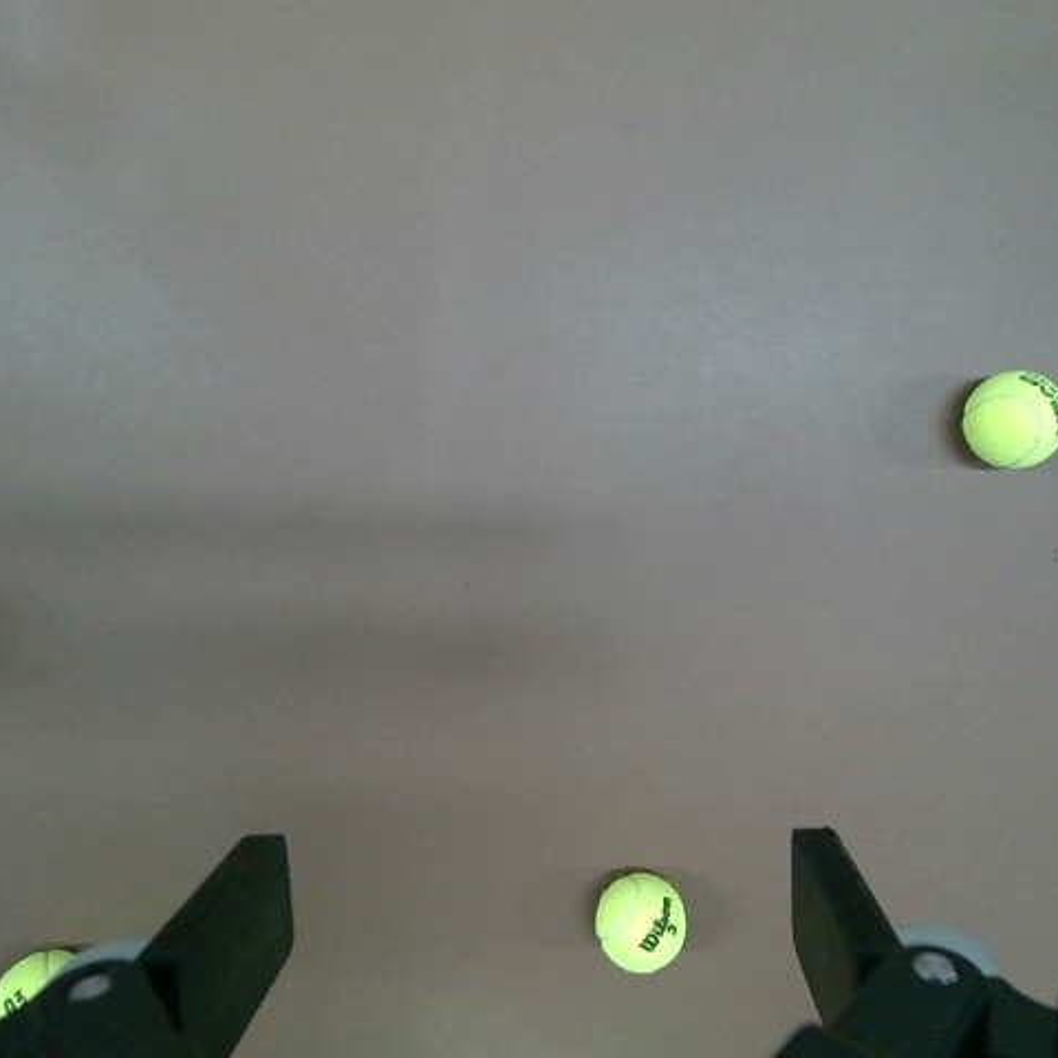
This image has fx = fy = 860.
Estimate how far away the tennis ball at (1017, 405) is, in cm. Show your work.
Physical size ≈ 6.5 cm
Endpoints: (1017, 371), (1017, 468)
Apparent size = 468 - 371 = 97 px
Distance from the camera = focal length · physical size / apparent size = 860 · 6.5 / 97 = 57.6 cm
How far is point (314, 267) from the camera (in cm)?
59.6
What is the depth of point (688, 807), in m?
0.655
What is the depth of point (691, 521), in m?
0.622
